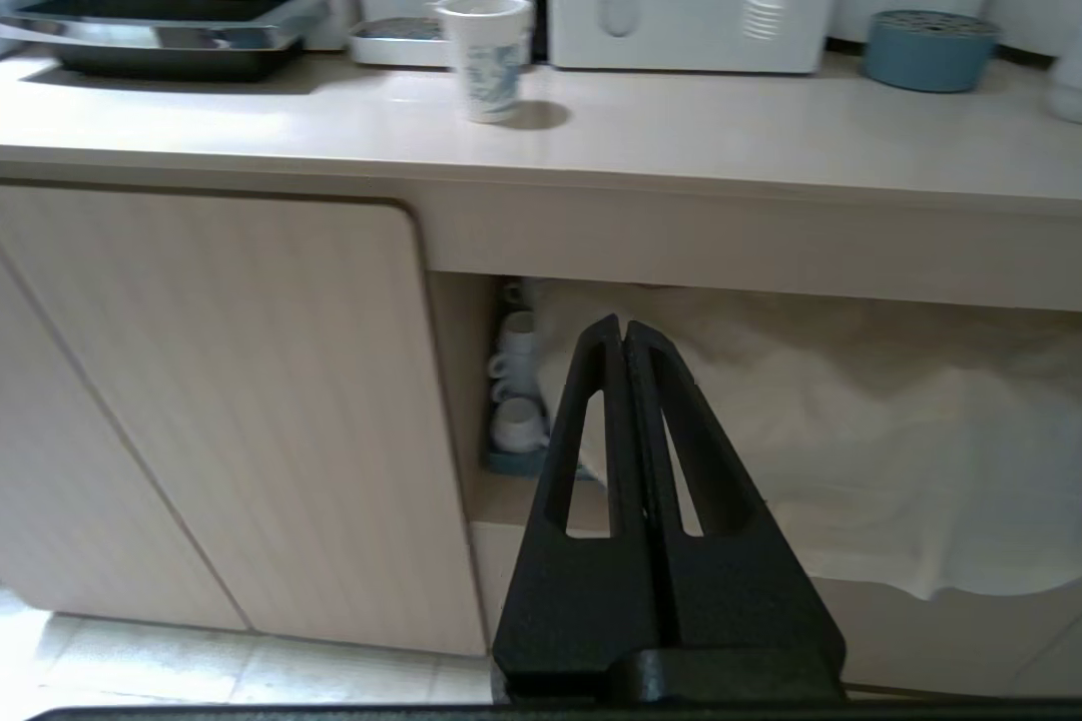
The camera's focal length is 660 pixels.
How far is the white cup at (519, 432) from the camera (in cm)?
87.6
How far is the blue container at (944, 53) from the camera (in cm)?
60.5
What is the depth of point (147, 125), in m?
0.567
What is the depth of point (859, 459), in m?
0.787
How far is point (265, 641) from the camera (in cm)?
111.7
